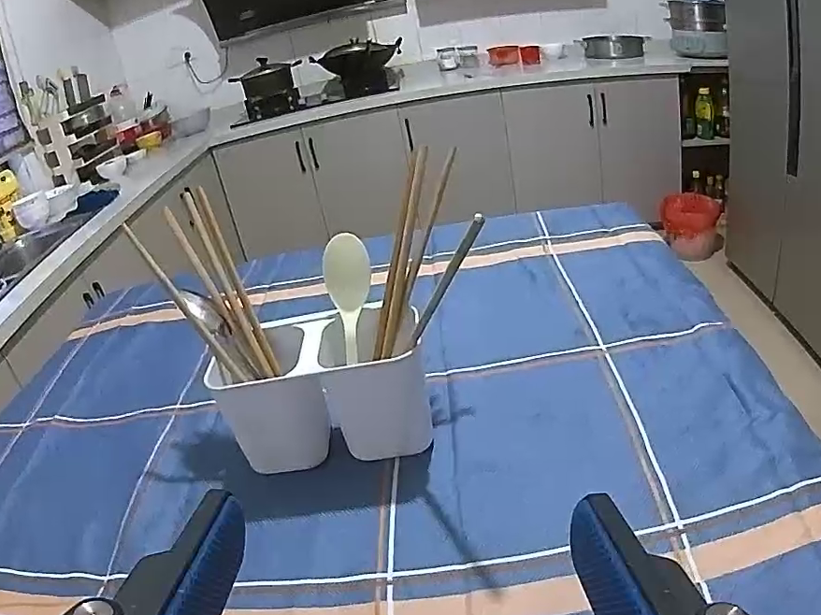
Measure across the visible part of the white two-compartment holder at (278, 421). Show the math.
Actual span ≈ 14.7 cm
Edge pixels: (218, 406), (425, 374)
Apparent span = sqrt((425 - 218)^2 + (406 - 374)^2) = 209 px
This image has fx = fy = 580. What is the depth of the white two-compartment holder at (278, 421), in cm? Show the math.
Depth = focal length * actual span / apparent span = 580 * 14.7 / 209 = 40.8 cm
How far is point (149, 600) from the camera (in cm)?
8.0
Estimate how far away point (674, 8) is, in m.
2.02
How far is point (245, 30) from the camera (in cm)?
228.8
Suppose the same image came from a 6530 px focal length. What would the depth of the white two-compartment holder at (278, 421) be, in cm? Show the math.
Depth = focal length * actual span / apparent span = 6530 * 14.7 / 209 = 459.3 cm
